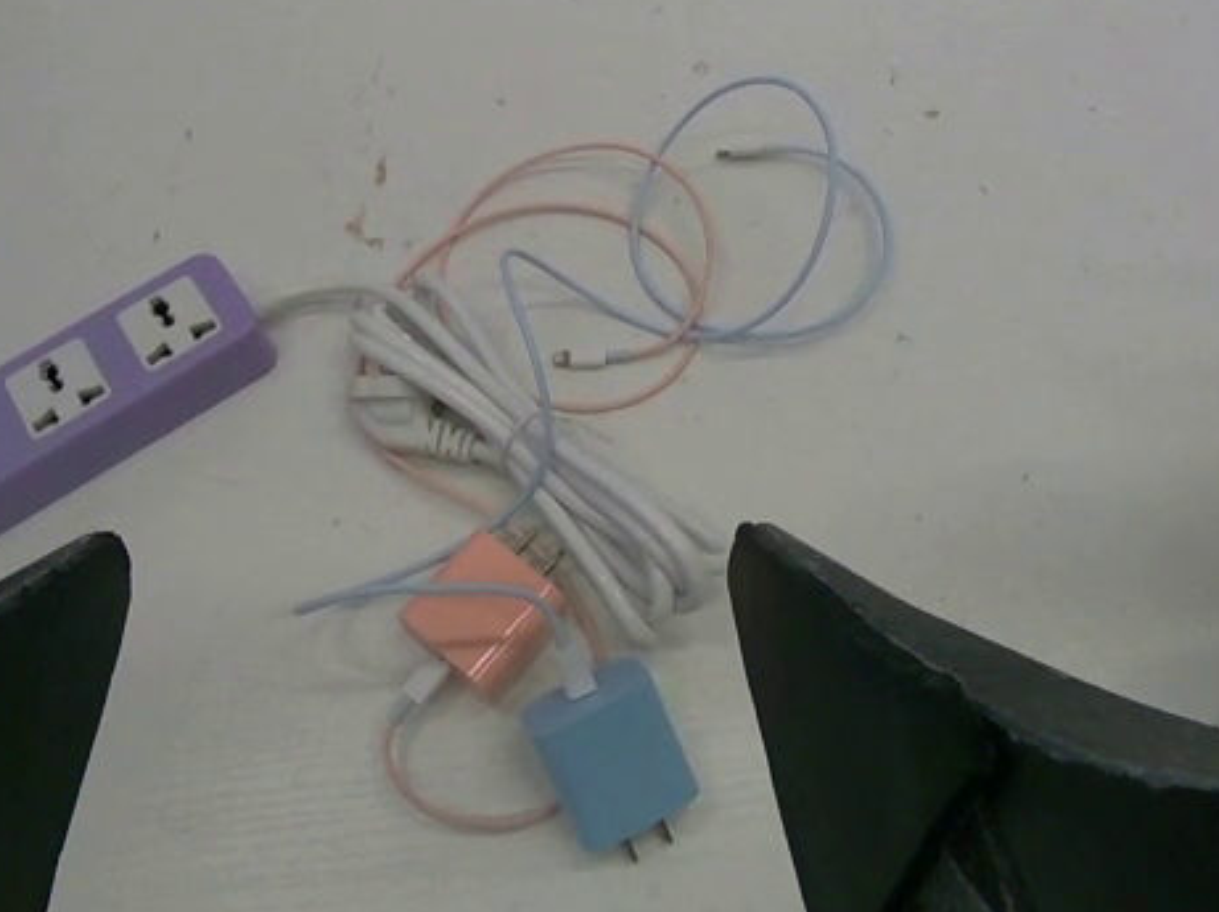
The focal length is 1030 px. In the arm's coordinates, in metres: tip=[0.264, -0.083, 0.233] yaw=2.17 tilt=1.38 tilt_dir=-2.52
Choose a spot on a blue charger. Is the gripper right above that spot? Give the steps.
Blue charger: at (606, 767)
Where the gripper would land: (521, 795)
Offset right in the picture ≈ 0.028 m
Offset up in the picture ≈ 0.002 m
Picture right, in the arm's axes = (cos(yaw), sin(yaw)) = (cos(2.17), sin(2.17)) = (-0.564, 0.826)
Picture up, in the arm's axes = (-sin(yaw), cos(yaw)) = (-0.826, -0.564)
Move = offset right × picture right + offset up × picture up = 0.028 × (-0.564, 0.826) + 0.002 × (-0.826, -0.564) = (-0.017, 0.022) m
Target = tip + move = (0.264, -0.083) + (-0.017, 0.022) = (0.247, -0.061) m
Length of the move = √((-0.017)² + 0.022²) = 0.028 m
Lined up (within 0.02 m)? 0.028 ≥ 0.02, so no
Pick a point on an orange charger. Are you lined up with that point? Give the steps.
Orange charger: at (485, 633)
Where the gripper would land: (521, 795)
Offset right in the picture ≈ -0.010 m
Offset up in the picture ≈ 0.047 m
Picture right, in the arm's axes = (cos(yaw), sin(yaw)) = (cos(2.17), sin(2.17)) = (-0.564, 0.826)
Picture up, in the arm's axes = (-sin(yaw), cos(yaw)) = (-0.826, -0.564)
Move = offset right × picture right + offset up × picture up = -0.010 × (-0.564, 0.826) + 0.047 × (-0.826, -0.564) = (-0.033, -0.035) m
Target = tip + move = (0.264, -0.083) + (-0.033, -0.035) = (0.231, -0.118) m
Length of the move = √((-0.033)² + (-0.035)²) = 0.048 m
Lined up (within 0.02 m)? 0.048 ≥ 0.02, so no
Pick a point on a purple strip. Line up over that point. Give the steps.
Purple strip: at (72, 405)
Where the gripper would land: (521, 795)
Offset right in the picture ≈ -0.168 m
Offset up in the picture ≈ 0.139 m
Picture right, in the arm's axes = (cos(yaw), sin(yaw)) = (cos(2.17), sin(2.17)) = (-0.564, 0.826)
Picture up, in the arm's axes = (-sin(yaw), cos(yaw)) = (-0.826, -0.564)
Move = offset right × picture right + offset up × picture up = -0.168 × (-0.564, 0.826) + 0.139 × (-0.826, -0.564) = (-0.020, -0.217) m
Target = tip + move = (0.264, -0.083) + (-0.020, -0.217) = (0.244, -0.300) m
Length of the move = √((-0.020)² + (-0.217)²) = 0.218 m
Already lined up (within 0.02 m)? 0.218 ≥ 0.02, so no
